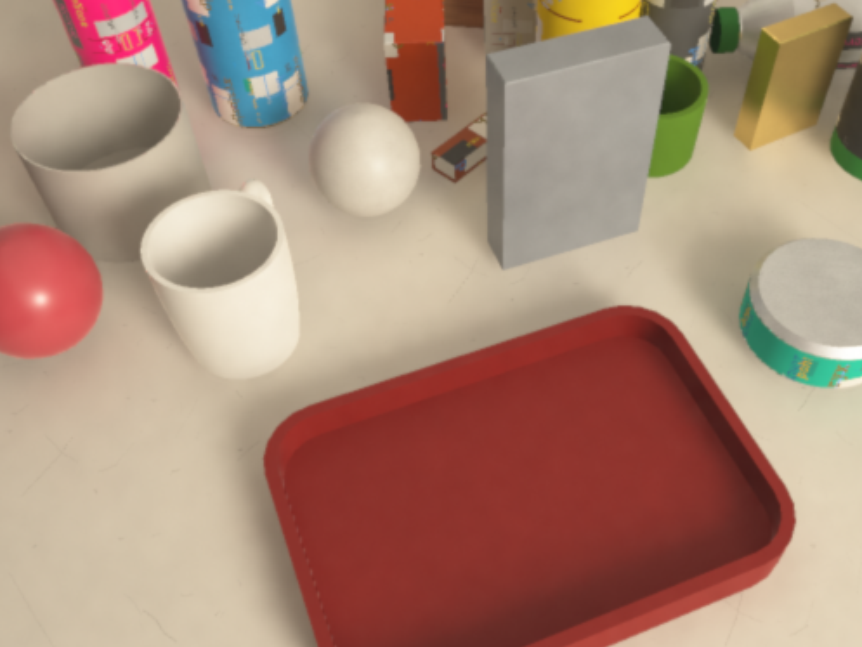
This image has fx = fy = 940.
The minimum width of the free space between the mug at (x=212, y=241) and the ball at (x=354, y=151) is 33 millimeters.
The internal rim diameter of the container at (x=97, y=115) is 93 millimeters.
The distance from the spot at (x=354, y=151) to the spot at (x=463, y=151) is 88 millimeters.
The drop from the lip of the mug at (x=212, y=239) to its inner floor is 75 millimeters.
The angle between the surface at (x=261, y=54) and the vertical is 0 deg.
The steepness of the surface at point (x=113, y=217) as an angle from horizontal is 90 deg.
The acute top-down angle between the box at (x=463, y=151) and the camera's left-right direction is 46 deg.
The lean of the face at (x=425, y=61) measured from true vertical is 0 deg.
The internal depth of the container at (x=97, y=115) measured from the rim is 64 millimeters.
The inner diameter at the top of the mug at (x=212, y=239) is 64 millimeters.
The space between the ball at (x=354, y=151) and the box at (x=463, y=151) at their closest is 17 millimeters.
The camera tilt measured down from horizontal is 51 deg.
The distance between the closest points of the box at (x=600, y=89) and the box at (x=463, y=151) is 55 millimeters.
